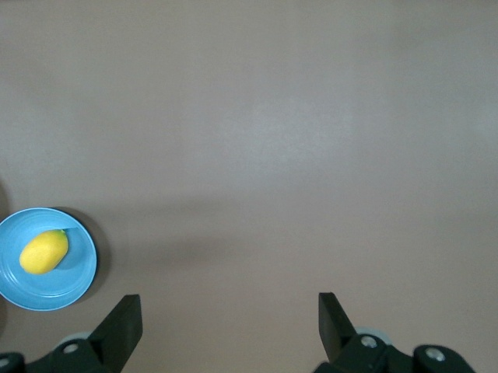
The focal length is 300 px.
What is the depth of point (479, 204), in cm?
62.2
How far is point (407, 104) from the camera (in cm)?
59.9
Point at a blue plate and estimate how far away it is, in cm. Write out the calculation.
Position in the image: (52, 291)
Edge pixels: (48, 208), (48, 310)
Apparent size = 310 − 208 = 102 px
True size ≈ 20.0 cm
Depth = focal length × true size / apparent size = 300 × 20.0 / 102 = 58.8 cm
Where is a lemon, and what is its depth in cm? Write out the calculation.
Position in the image: (45, 250)
Edge pixels: (32, 239), (57, 264)
Apparent size = √((57 − 32)² + (264 − 239)²) = 35 px
True size ≈ 6.1 cm
Depth = focal length × true size / apparent size = 300 × 6.1 / 35 = 52.3 cm
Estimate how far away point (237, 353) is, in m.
0.623
